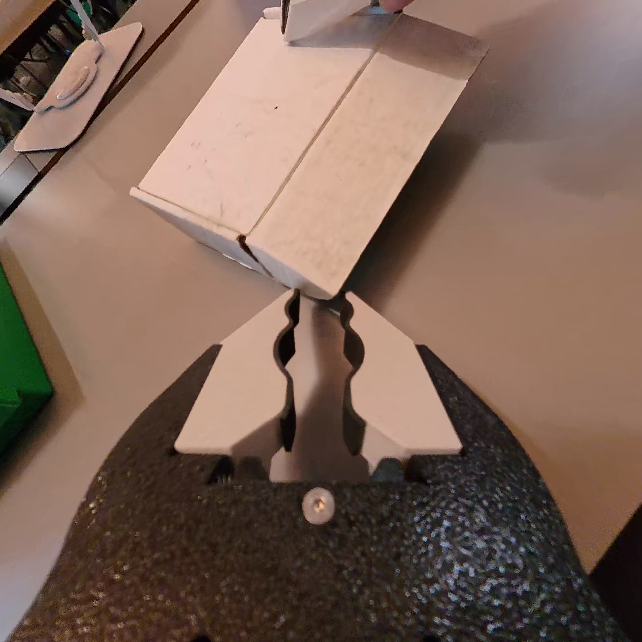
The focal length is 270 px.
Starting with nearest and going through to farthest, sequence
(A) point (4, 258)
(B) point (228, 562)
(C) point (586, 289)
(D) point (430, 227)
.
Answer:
1. (B) point (228, 562)
2. (C) point (586, 289)
3. (D) point (430, 227)
4. (A) point (4, 258)

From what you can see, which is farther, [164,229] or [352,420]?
[164,229]

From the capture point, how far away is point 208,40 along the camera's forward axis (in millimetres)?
314

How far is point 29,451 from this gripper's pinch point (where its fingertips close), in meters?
0.256

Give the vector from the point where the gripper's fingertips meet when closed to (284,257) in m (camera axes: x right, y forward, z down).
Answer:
(-0.017, -0.026, -0.015)

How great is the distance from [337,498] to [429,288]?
0.123 meters

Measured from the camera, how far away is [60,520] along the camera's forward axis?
0.585 feet

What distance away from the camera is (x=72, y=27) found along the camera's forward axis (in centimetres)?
172.3

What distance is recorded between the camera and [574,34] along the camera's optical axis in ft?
0.540

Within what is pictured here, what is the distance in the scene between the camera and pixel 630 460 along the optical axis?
4.06 inches

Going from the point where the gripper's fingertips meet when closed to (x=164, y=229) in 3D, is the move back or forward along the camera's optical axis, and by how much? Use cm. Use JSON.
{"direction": "forward", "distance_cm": 8.3}

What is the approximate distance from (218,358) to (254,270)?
10.6 centimetres

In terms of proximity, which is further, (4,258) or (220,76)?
(4,258)

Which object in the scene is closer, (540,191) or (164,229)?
(540,191)

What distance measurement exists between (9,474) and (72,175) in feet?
1.042

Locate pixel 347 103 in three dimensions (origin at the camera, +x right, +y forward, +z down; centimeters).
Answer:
(1.4, 13.7, -11.1)

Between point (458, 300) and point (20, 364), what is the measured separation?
32.2 cm

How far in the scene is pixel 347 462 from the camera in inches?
5.30

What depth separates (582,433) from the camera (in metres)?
0.110

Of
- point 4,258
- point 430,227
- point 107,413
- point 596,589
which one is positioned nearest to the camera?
point 596,589

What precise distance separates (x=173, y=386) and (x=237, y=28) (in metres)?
0.413

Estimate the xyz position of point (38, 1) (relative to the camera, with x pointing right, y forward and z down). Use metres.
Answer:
(-0.278, 0.265, -0.315)

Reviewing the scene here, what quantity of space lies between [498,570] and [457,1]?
1.095 feet

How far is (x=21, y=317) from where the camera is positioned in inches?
10.24

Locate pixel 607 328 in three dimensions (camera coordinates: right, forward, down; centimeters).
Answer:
(12.5, 11.7, 0.3)

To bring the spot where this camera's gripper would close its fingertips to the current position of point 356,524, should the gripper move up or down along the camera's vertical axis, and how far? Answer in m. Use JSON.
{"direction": "down", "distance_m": 0.050}

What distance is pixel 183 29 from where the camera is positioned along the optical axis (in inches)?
13.53
